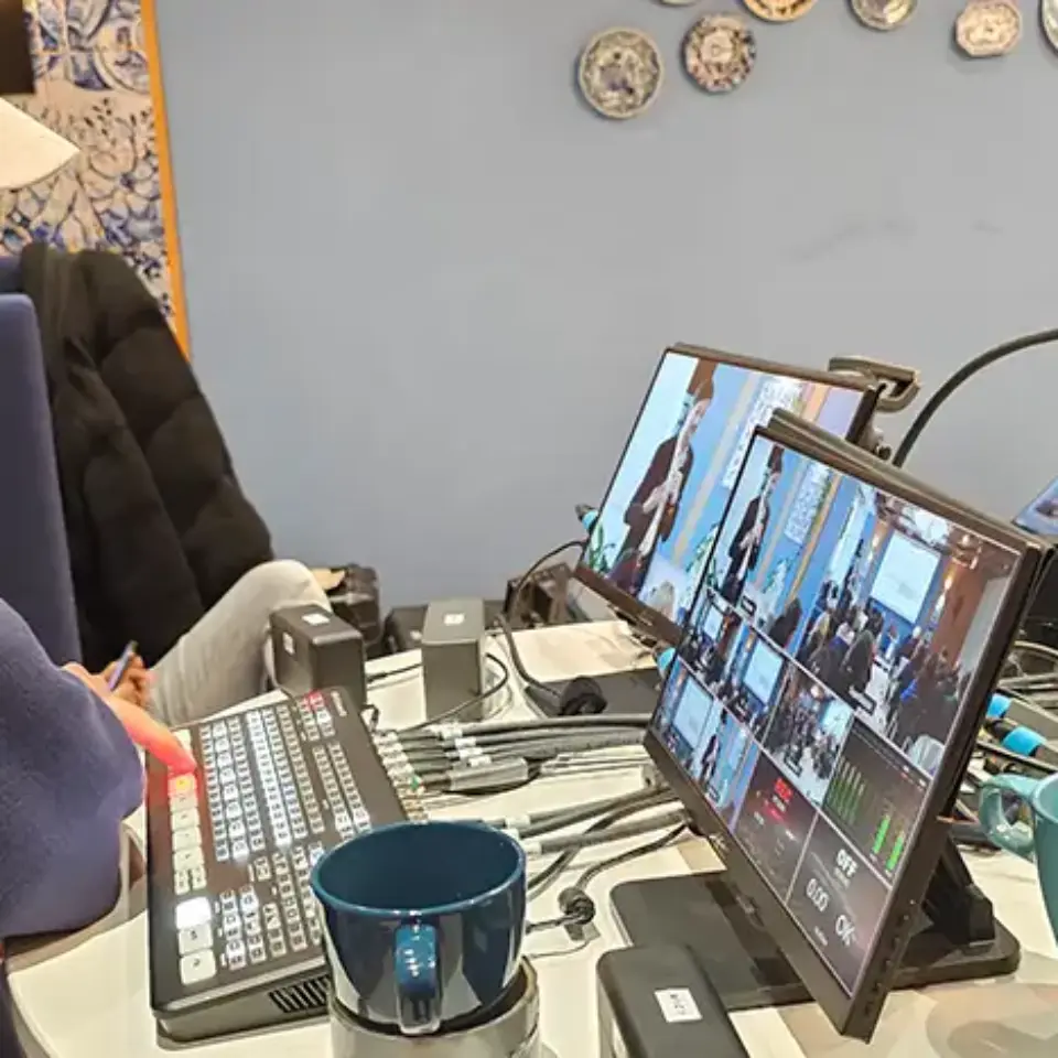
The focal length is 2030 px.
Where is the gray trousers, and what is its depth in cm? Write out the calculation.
Position in the image: (229, 646)
Edges: (161, 719), (302, 567)
Size in pixels = √((302 − 161)² + (719 − 567)²) = 207 px
Actual size ≈ 18.6 cm
Distance from the camera = focal length × actual size ÷ size in pixels = 2030 × 18.6 ÷ 207 = 182.4 cm
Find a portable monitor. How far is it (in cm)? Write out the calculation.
Position in the image: (835, 699)
Edges: (808, 991), (857, 451)
Size in pixels = √((857 − 808)² + (991 − 451)²) = 542 px
Actual size ≈ 27.5 cm
Distance from the camera = focal length × actual size ÷ size in pixels = 2030 × 27.5 ÷ 542 = 103.0 cm
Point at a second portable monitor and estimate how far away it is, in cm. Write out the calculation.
Position in the image: (698, 472)
Edges: (601, 593), (781, 366)
Size in pixels = √((781 − 601)² + (593 − 366)²) = 290 px
Actual size ≈ 21.3 cm
Distance from the camera = focal length × actual size ÷ size in pixels = 2030 × 21.3 ÷ 290 = 149.1 cm
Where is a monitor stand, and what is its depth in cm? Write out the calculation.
Position in the image: (767, 968)
Edges: (625, 931), (1018, 945)
Size in pixels = √((1018 − 625)² + (945 − 931)²) = 393 px
Actual size ≈ 21.1 cm
Distance from the camera = focal length × actual size ÷ size in pixels = 2030 × 21.1 ÷ 393 = 109.0 cm
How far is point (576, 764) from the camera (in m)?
1.362
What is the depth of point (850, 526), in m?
1.065
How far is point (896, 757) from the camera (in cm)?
97.5
